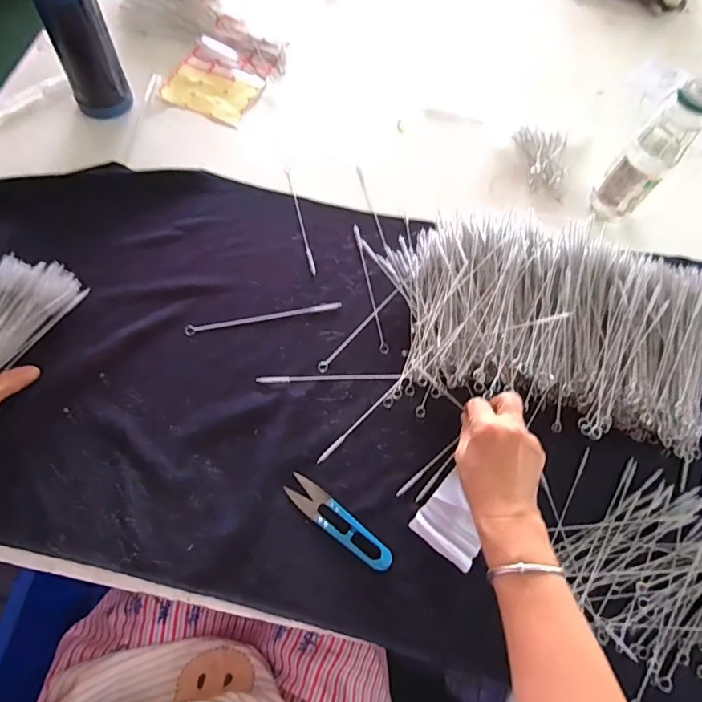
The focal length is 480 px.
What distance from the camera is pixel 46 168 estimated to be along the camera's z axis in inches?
21.80

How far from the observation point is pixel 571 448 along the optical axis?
49.9cm

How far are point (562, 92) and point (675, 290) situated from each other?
36.7 cm

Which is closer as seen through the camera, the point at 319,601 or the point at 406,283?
the point at 319,601

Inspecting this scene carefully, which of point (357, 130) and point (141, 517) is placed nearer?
point (141, 517)

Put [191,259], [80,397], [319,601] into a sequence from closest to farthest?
1. [319,601]
2. [80,397]
3. [191,259]

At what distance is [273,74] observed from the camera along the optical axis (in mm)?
671

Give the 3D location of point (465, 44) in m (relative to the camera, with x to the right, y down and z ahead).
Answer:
(0.176, -0.472, 0.772)

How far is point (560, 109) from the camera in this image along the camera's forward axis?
0.69 m

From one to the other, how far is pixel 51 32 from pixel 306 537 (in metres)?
0.59

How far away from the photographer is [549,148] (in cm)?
66.1

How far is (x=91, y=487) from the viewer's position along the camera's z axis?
16.91 inches

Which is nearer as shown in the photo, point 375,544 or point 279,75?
point 375,544

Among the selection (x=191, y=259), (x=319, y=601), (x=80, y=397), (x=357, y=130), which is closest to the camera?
(x=319, y=601)

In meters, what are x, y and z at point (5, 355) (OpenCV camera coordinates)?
(-0.333, 0.005, 0.448)

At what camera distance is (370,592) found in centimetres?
41.6

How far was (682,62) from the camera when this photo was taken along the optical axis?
0.77 metres

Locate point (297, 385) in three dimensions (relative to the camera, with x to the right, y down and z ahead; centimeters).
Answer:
(-5.7, 3.7, 49.3)

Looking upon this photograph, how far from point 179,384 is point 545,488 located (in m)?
0.38

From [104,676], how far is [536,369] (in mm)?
499

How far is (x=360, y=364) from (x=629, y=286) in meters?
0.29

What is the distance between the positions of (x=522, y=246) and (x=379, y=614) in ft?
1.28

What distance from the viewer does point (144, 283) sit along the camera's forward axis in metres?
0.52
